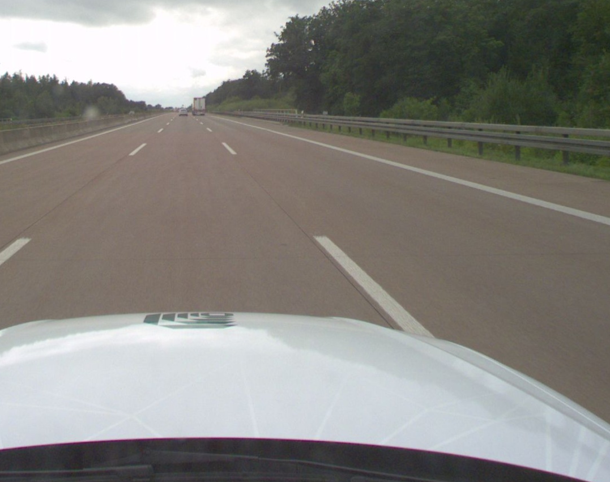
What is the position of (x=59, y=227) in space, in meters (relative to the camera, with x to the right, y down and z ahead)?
(-3.18, -0.10, 6.80)

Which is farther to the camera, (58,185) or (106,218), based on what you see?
(58,185)

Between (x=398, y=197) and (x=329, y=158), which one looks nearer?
(x=398, y=197)

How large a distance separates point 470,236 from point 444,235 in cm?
29

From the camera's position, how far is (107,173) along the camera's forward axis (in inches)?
490

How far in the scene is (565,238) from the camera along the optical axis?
7.12 meters

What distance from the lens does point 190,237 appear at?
259 inches

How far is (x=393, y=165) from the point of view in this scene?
1482cm

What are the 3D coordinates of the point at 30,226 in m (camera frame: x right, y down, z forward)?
(-3.55, -0.10, 6.71)

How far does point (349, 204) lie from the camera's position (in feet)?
29.6

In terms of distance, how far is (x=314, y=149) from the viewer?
19.7 m

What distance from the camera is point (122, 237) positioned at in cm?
642

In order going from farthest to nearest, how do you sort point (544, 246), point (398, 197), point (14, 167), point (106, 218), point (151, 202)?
point (14, 167) > point (398, 197) > point (151, 202) > point (106, 218) > point (544, 246)

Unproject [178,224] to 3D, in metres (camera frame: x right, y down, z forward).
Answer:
(-1.69, -0.19, 7.24)

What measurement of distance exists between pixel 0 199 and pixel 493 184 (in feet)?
30.1

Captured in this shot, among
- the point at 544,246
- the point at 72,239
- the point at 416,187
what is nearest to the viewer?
the point at 72,239

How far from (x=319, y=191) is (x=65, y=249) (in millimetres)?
5424

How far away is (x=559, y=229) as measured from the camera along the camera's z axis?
773 cm

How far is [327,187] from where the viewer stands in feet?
35.6

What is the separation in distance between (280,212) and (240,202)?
1.05 m

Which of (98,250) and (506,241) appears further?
(506,241)

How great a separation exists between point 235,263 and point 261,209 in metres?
2.88

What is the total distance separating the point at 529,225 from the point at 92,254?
541cm
